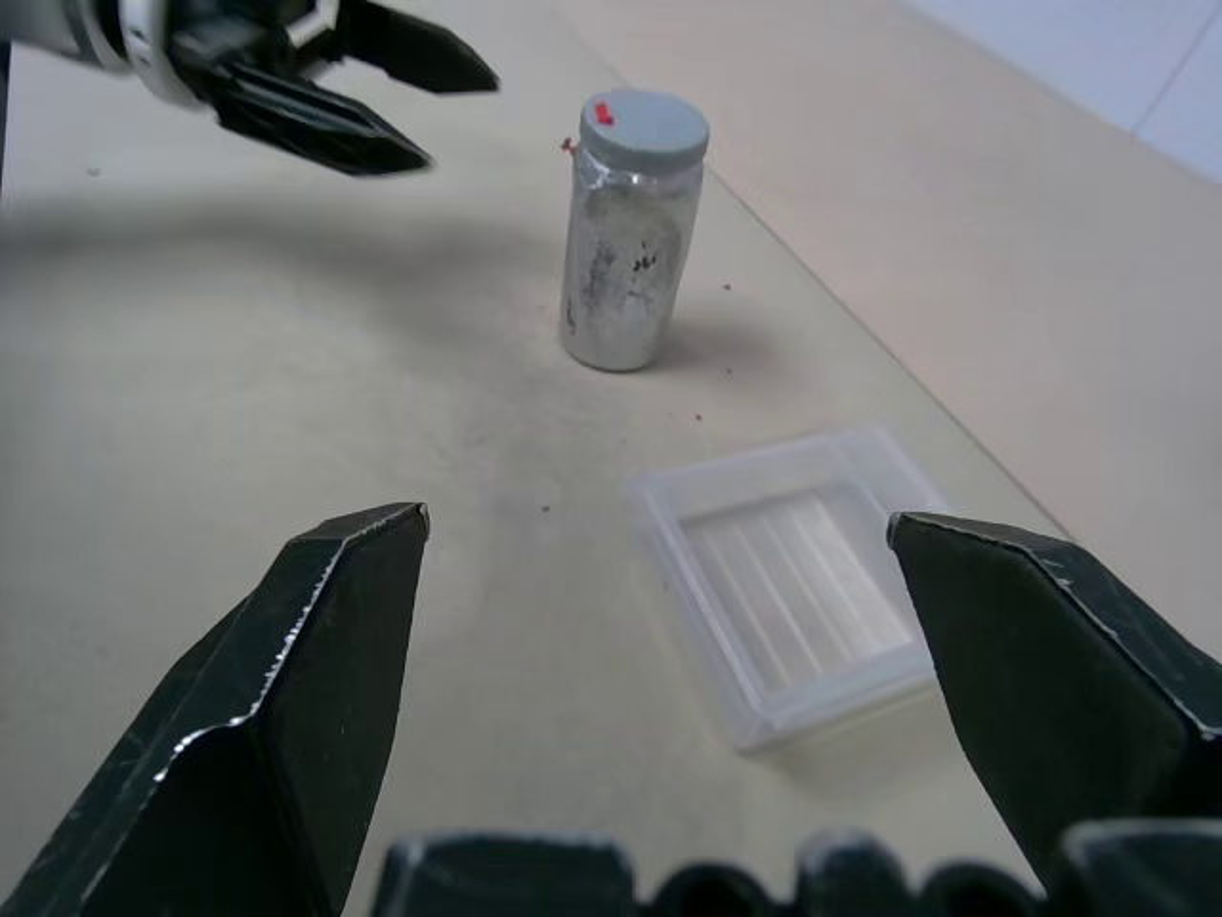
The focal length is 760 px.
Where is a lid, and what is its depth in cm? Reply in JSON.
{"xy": [634, 128], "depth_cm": 28.0}
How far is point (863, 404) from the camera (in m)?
0.352
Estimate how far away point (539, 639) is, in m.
0.254
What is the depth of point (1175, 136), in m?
0.561
